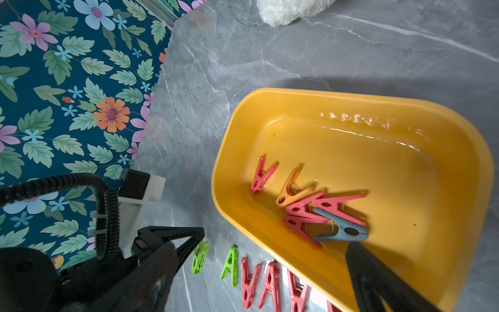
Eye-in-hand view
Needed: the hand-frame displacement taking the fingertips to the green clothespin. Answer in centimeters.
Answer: 8.9 centimetres left, 17.4 centimetres down, 11.6 centimetres forward
